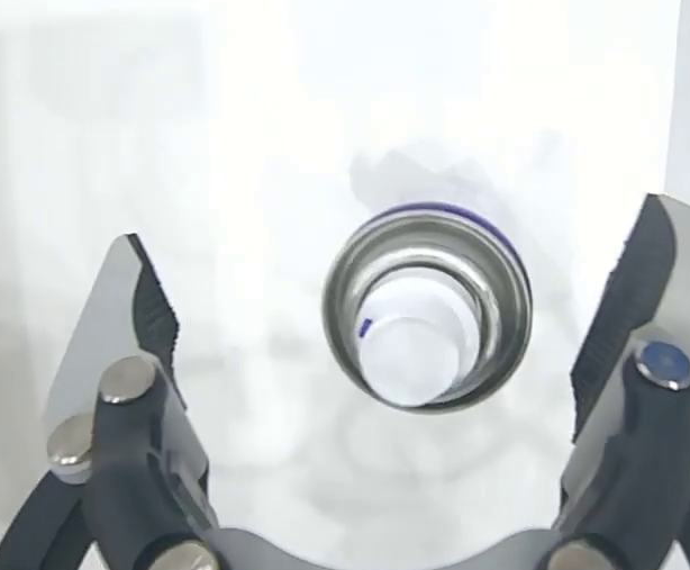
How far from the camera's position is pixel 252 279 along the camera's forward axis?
0.720 ft

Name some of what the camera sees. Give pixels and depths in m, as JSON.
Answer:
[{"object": "metal can", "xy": [428, 322], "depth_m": 0.087}]

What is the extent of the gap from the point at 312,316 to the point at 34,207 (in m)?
0.12

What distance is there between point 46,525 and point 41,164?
0.603 ft

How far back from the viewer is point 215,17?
190mm

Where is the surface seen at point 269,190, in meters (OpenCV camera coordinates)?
(-0.029, -0.033, 0.206)

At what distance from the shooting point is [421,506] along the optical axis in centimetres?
23.0

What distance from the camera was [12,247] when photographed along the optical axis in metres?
0.25

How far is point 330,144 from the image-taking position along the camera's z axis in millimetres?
193

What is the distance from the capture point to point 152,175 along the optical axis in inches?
8.55

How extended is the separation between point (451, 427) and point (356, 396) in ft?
0.12

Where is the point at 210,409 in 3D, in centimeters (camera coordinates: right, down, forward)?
(-5.5, 5.2, 24.4)

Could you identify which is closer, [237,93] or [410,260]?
[410,260]

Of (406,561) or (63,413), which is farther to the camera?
(406,561)

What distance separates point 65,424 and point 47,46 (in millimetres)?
182

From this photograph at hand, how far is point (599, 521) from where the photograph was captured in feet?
0.21

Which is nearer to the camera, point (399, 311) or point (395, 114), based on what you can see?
point (399, 311)

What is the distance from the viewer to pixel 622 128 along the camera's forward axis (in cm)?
16.4
